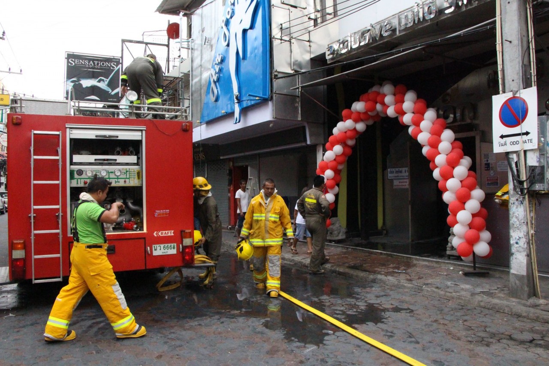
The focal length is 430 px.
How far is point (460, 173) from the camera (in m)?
6.90
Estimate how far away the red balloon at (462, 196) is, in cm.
678.9
